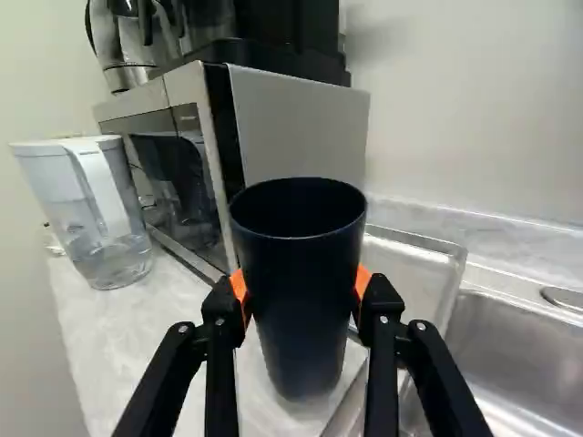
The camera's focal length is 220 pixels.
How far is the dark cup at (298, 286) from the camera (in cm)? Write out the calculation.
True size: about 16.8 cm
Edge pixels: (298, 177), (298, 399)
Size in the image = 399 - 177 = 222 px
Depth = focal length * true size / size in the image = 220 * 16.8 / 222 = 16.6 cm
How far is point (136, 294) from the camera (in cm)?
38.6
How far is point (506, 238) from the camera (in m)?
0.42
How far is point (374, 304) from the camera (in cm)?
12.1
